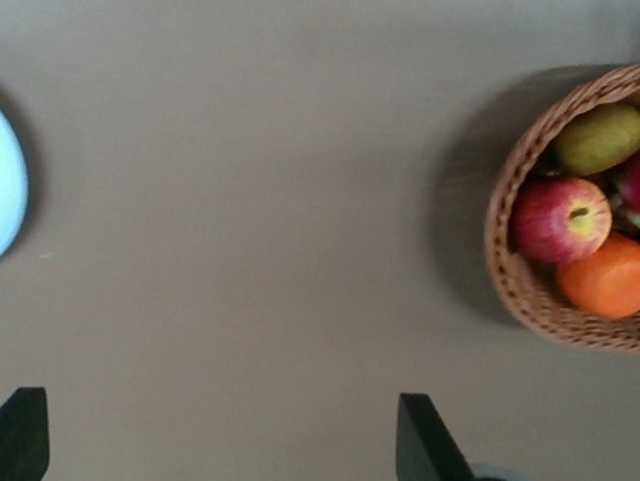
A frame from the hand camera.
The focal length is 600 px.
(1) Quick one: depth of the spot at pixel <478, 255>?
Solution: 565 millimetres.
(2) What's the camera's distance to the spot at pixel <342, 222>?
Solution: 536 millimetres.
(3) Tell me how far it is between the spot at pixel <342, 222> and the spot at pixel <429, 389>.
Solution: 202 millimetres.
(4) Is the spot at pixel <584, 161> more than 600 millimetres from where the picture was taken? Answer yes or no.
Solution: No.
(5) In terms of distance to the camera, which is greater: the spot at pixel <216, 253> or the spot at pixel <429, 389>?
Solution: The spot at pixel <429, 389>.
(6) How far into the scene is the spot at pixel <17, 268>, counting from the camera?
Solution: 515 millimetres.
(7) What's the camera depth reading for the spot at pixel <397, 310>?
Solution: 576 millimetres.
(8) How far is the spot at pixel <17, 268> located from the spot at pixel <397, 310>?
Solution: 353 millimetres.
